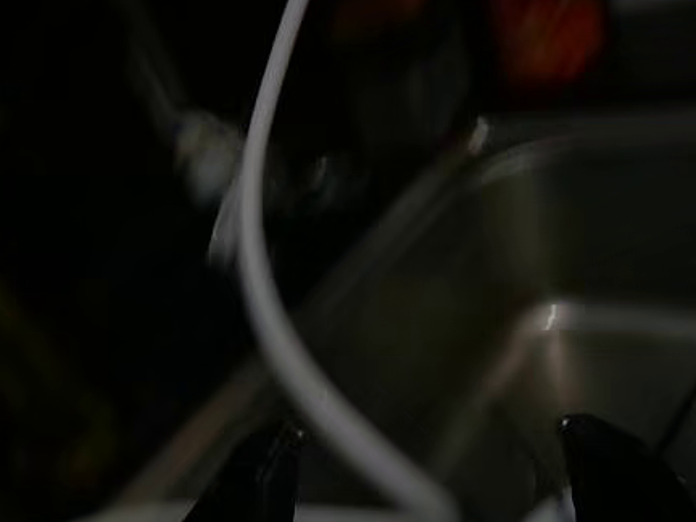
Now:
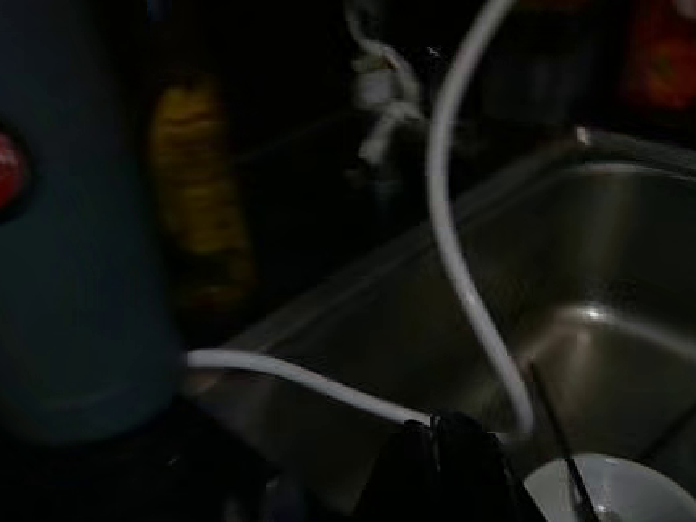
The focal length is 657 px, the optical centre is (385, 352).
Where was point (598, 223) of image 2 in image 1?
[524, 222]
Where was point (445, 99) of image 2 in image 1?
[249, 171]
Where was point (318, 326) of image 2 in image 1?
[213, 453]
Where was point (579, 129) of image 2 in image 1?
[478, 125]
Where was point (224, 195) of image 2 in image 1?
[46, 354]
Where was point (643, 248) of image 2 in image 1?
[582, 234]
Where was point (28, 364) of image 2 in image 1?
out of view
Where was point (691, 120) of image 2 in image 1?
[588, 81]
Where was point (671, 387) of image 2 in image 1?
[661, 374]
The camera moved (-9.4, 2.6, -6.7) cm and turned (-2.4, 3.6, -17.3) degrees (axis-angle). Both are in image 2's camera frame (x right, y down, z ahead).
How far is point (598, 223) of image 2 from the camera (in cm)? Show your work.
Same point in image 1: (524, 222)
Lens distortion: small
Without the rotation = (524, 222) rotated by (2.4, -3.6, 17.3) degrees = (519, 236)
Shift in x = 519 - 598 = -79 px
Pixels from centre = 519 - 385 = 134 px
Depth = (focal length * move right - pixels from centre * move ahead) / shift = (657 * (-9.4) - 134 * (-6.7)) / (-79) = (-6175.8 - (-897.8)) / (-79) = -5278 / (-79) = 66.8 cm
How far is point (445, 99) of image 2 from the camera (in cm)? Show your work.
Same point in image 1: (249, 171)
Lens distortion: small
Without the rotation = (249, 171) rotated by (2.4, -3.6, 17.3) degrees = (270, 99)
Shift in x = 270 - 445 = -175 px
Pixels from centre = 270 - 385 = -115 px
Depth = (focal length * move right - pixels from centre * move ahead) / shift = (657 * (-9.4) - (-115) * (-6.7)) / (-175) = (-6175.8 - 770.5) / (-175) = -6946.3 / (-175) = 39.7 cm
